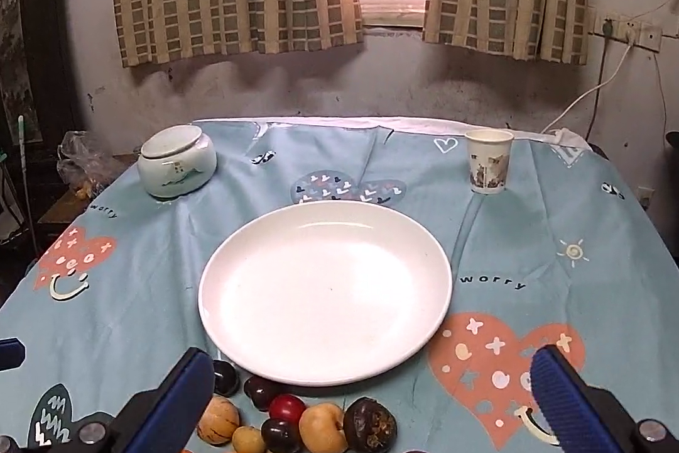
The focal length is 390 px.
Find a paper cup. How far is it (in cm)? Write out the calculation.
Position in the image: (488, 170)
Opposite edges: (468, 161), (509, 161)
Apparent size = 509 − 468 = 41 px
Physical size ≈ 5.8 cm
Depth = focal length × physical size ÷ apparent size = 390 × 5.8 ÷ 41 = 55.2 cm
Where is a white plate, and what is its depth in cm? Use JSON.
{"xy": [228, 327], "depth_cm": 35.0}
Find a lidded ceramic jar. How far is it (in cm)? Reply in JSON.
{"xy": [178, 160], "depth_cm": 52.4}
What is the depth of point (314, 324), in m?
0.364
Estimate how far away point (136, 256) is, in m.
0.444
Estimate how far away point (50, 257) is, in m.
0.431
